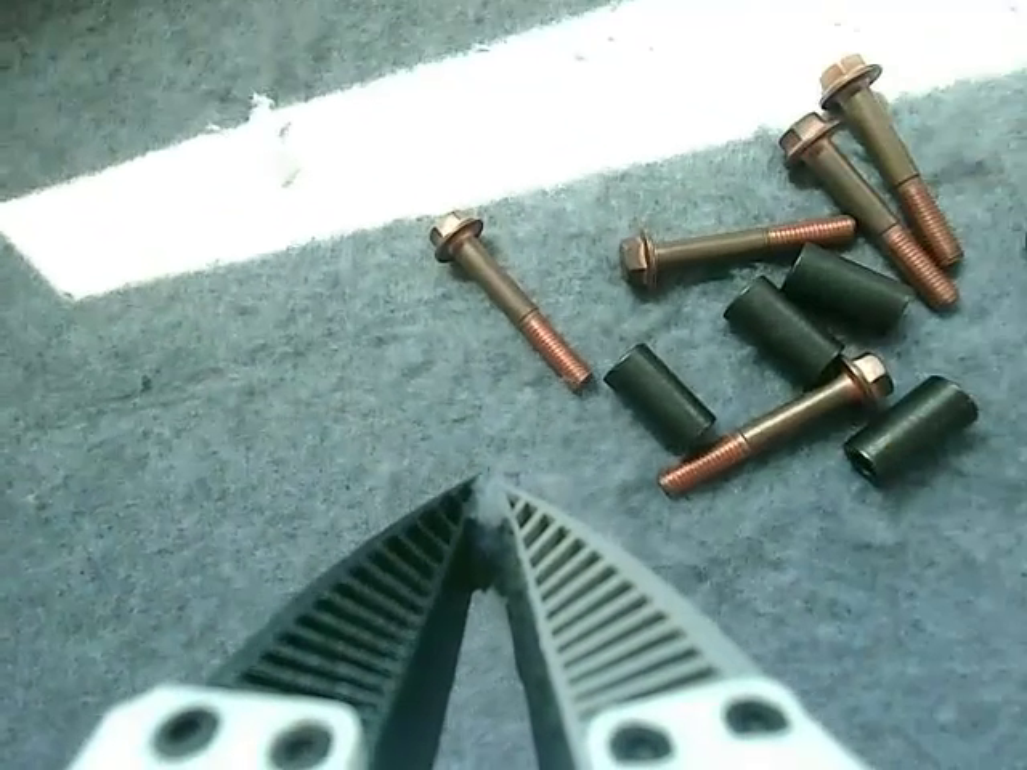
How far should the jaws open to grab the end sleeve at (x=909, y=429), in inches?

0.6in

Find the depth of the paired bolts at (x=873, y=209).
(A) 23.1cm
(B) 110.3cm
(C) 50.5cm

(A)

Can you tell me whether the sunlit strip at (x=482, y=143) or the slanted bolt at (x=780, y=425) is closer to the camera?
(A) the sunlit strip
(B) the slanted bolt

(B)

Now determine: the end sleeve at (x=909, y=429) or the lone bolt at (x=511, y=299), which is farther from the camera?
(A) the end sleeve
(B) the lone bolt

(B)

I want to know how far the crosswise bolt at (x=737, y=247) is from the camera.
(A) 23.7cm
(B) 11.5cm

(A)

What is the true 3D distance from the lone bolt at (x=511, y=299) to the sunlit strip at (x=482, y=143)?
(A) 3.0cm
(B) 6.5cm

(B)

